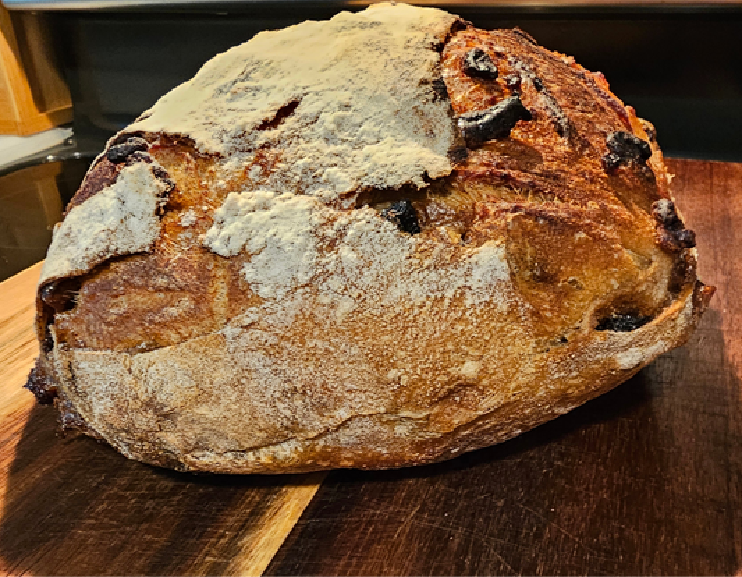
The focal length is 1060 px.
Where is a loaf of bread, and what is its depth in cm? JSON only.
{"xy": [361, 255], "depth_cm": 35.8}
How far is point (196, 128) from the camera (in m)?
0.38
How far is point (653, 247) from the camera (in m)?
0.37
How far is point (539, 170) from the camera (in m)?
0.37
